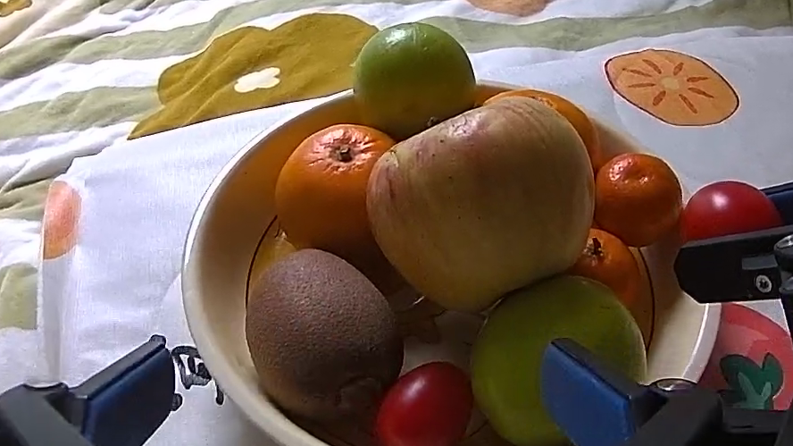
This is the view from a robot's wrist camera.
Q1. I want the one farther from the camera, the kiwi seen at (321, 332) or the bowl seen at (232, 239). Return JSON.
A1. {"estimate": "bowl"}

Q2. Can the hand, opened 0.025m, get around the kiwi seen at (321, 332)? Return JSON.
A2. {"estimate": false}

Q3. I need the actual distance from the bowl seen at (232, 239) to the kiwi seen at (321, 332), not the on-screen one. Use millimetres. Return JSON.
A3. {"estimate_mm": 72}

